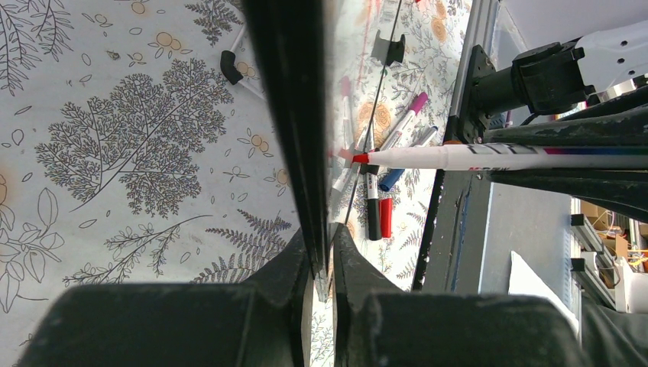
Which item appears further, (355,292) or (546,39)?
(546,39)

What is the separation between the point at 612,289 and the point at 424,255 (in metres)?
0.772

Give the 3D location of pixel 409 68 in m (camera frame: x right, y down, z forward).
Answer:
(0.108, -0.154, 0.424)

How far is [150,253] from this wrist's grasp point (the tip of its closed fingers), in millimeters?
125

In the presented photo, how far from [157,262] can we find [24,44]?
0.471 ft

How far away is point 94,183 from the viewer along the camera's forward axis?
193 millimetres

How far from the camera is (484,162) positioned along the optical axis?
4.76 inches

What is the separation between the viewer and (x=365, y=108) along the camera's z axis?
353 millimetres

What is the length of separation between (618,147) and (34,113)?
27.0 centimetres

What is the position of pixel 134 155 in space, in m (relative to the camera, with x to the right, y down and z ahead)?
(-0.122, -0.020, 0.209)

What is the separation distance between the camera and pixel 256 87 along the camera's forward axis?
273mm

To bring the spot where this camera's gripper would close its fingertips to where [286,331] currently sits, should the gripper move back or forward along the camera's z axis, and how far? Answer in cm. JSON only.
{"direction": "back", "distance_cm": 10.1}

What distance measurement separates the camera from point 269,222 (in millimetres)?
263

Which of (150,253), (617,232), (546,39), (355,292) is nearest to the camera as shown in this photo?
(355,292)

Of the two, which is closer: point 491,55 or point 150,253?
point 150,253

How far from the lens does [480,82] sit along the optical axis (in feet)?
1.651

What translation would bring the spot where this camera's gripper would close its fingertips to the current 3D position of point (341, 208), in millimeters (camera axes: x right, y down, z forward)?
(17, 1, 161)

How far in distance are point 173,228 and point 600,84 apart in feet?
1.587

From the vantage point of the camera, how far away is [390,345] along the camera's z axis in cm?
3.1

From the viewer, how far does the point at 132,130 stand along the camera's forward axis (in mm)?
210

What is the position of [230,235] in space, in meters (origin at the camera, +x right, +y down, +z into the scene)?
(-0.070, 0.035, 0.241)

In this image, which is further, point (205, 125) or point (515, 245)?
point (515, 245)

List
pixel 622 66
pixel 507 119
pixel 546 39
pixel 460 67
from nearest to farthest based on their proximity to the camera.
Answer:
pixel 622 66 → pixel 460 67 → pixel 507 119 → pixel 546 39

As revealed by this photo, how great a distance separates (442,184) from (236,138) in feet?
0.942

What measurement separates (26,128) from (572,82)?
1.737 feet

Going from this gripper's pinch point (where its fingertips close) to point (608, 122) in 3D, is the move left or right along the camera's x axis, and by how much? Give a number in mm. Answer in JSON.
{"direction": "right", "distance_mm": 95}

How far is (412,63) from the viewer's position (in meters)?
0.431
